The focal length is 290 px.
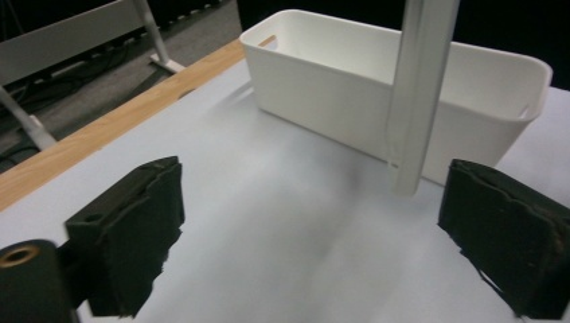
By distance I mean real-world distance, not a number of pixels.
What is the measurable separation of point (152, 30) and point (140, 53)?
38.5 centimetres

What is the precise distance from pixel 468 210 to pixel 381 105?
0.19m

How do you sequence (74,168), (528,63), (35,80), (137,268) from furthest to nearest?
(35,80) > (74,168) > (528,63) > (137,268)

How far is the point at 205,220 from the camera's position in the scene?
10.87 inches

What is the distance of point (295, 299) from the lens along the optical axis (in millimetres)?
222

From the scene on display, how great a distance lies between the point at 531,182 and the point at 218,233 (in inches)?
11.79

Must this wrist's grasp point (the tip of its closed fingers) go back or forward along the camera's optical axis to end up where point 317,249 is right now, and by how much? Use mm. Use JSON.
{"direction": "forward", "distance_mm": 134}

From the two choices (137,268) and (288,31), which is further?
(288,31)

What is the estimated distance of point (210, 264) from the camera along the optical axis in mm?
246

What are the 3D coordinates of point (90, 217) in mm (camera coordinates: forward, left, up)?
(63, 42, -12)

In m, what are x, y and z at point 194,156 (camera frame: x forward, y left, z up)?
(0.334, 0.104, 0.006)

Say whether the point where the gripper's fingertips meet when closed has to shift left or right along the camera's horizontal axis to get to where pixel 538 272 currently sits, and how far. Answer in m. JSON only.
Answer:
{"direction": "right", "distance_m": 0.042}

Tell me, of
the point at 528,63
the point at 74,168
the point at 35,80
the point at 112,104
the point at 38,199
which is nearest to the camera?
the point at 528,63

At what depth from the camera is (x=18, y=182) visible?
1.167 feet

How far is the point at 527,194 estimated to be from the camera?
6.6cm

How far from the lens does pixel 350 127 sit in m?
0.30

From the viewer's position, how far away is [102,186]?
314 mm

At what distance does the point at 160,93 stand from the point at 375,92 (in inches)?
13.94

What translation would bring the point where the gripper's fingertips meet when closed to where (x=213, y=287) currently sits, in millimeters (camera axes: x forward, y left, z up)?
(119, 67, -93)

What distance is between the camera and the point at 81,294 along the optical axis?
61 mm

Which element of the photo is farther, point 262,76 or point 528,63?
point 262,76

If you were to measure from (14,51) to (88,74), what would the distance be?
1.747ft

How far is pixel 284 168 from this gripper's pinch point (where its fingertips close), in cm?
19.8

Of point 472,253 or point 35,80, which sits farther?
point 35,80

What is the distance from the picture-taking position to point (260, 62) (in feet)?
1.03

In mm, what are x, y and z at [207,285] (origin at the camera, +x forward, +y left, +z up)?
(234, 62, -99)

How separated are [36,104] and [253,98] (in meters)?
1.78
